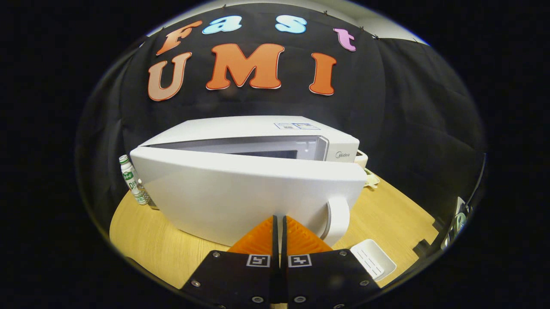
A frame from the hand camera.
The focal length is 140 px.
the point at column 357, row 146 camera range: 9 inches.
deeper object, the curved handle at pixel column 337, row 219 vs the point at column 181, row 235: The point at column 181, row 235.
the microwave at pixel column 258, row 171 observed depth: 5 inches.
